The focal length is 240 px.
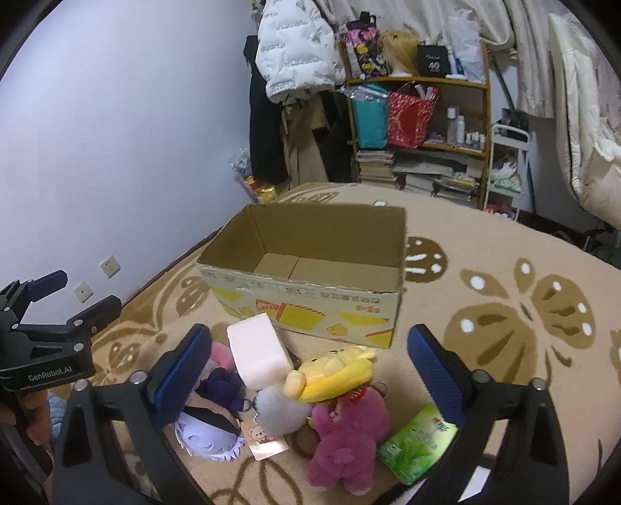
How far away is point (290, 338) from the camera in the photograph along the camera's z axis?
1.015 feet

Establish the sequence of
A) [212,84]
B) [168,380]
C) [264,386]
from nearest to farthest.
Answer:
[168,380] → [264,386] → [212,84]

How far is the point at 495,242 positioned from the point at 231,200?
133.6 cm

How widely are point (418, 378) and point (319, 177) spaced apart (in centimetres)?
119.0

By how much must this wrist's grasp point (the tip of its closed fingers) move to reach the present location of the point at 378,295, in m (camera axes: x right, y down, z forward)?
(0.060, -0.003, 0.077)

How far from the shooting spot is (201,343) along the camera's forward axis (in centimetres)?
9.4

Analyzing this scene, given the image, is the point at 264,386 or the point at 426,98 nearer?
the point at 264,386

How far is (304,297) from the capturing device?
0.801 feet

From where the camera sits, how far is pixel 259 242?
16.56 inches

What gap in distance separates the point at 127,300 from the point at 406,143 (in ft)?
5.212

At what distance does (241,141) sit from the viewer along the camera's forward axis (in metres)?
1.257

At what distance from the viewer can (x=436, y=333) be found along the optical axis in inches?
10.56

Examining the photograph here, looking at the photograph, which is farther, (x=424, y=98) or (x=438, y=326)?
(x=424, y=98)

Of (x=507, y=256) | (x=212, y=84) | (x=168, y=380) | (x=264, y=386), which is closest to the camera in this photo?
(x=168, y=380)

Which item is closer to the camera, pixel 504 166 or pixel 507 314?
pixel 507 314

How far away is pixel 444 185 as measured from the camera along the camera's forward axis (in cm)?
103.1

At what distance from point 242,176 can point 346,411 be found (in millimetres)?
1276

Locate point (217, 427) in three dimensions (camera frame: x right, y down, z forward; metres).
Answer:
(-0.095, 0.175, 0.189)

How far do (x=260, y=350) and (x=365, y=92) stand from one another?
3.782 ft

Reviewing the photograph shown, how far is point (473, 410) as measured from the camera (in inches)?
1.94

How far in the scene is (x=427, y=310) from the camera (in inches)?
11.72

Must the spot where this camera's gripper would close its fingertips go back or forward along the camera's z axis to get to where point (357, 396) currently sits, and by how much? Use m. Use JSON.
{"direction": "forward", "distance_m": 0.059}

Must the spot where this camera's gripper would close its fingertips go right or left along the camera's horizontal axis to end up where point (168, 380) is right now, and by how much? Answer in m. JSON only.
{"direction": "left", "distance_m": 0.051}

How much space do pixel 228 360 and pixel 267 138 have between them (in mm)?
1105

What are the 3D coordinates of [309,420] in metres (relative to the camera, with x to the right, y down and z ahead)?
(0.000, 0.172, 0.211)

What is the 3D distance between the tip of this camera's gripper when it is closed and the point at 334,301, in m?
0.106

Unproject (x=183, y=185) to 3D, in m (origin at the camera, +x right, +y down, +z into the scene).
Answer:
(-0.669, -0.377, 1.095)
